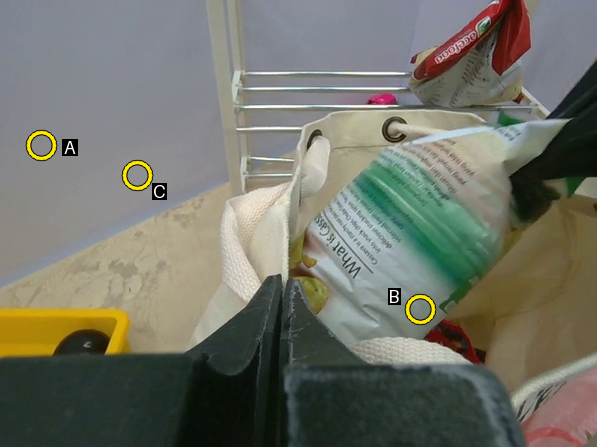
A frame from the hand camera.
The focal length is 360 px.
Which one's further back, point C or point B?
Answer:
Point C
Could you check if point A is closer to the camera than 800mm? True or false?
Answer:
True
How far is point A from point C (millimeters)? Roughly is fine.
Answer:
135mm
